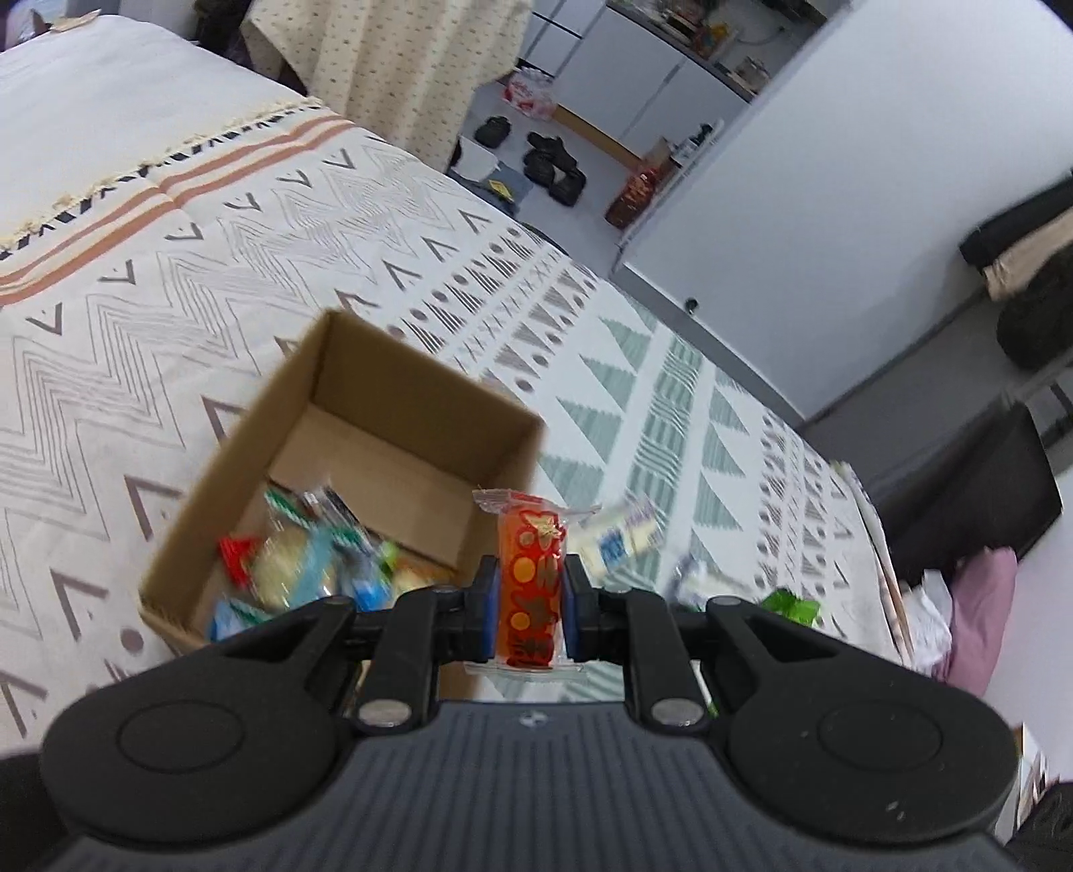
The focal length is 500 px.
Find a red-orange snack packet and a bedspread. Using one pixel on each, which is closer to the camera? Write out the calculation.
Red-orange snack packet: pixel (530, 522), depth: about 14.0 cm
Bedspread: pixel (151, 307), depth: about 30.4 cm
Depths: 14.0 < 30.4
Answer: red-orange snack packet
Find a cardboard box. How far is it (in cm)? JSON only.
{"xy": [363, 413], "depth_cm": 32.9}
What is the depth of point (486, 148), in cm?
169.6
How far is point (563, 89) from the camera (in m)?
2.147
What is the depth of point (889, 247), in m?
1.147
